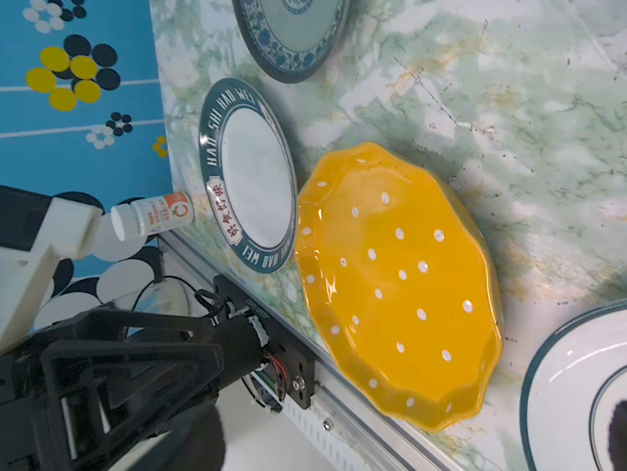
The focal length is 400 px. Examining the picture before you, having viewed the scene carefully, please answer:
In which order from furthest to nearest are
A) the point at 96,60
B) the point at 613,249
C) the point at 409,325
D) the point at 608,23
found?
the point at 96,60 > the point at 409,325 > the point at 613,249 > the point at 608,23

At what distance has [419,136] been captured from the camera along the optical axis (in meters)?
0.243

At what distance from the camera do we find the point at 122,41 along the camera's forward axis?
23.78 inches

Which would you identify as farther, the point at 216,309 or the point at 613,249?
the point at 216,309

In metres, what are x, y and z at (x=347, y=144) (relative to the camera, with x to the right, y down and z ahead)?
(0.028, -0.065, 0.298)

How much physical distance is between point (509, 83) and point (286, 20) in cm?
19.3

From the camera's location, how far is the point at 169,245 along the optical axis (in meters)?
0.642

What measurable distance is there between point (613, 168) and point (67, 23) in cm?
64.4

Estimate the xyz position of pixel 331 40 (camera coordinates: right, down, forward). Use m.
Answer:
(0.013, -0.125, 0.265)

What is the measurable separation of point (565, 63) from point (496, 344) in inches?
5.77

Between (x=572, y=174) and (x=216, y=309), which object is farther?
(x=216, y=309)

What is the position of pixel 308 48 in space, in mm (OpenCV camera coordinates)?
(-2, -132, 297)

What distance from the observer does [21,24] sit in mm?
546

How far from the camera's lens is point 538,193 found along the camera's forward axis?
0.190 meters

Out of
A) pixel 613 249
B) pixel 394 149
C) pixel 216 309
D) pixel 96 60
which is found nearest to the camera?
pixel 613 249

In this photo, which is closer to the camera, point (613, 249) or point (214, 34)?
point (613, 249)

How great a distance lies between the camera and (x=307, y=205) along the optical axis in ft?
1.076

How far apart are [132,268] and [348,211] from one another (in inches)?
20.53

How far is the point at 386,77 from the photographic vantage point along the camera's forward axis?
9.89 inches

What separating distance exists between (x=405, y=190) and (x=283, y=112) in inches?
5.75

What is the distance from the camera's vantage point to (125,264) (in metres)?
0.716

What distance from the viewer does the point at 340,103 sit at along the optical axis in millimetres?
291

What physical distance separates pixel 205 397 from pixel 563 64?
0.896 feet
